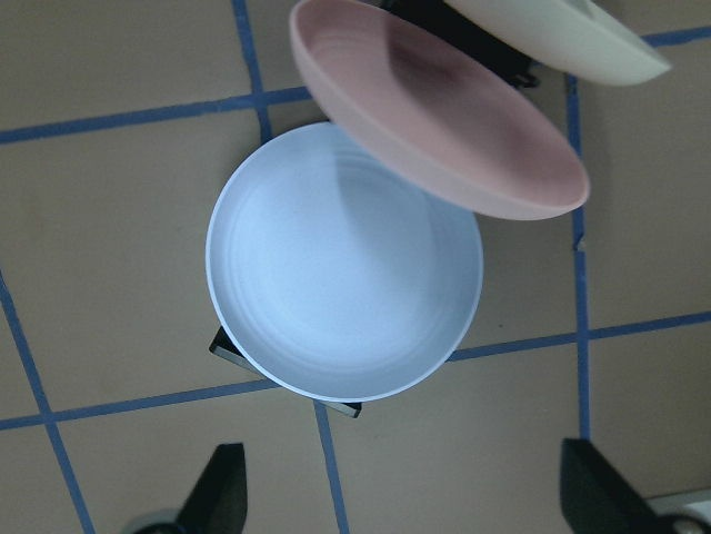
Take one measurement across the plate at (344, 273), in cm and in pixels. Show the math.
True span ≈ 21.1 cm
Edge pixels: (219, 197), (453, 349)
Span in the image = sqrt((453 - 219)^2 + (349 - 197)^2) = 279 px
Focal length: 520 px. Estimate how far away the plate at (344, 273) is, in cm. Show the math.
Distance = focal length * true span / span in the image = 520 * 21.1 / 279 = 39.3 cm
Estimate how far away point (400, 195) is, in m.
0.416
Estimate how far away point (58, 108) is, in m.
0.400
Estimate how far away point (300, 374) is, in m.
0.410
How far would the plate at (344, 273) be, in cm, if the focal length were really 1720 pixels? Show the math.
Distance = focal length * true span / span in the image = 1720 * 21.1 / 279 = 130.1 cm
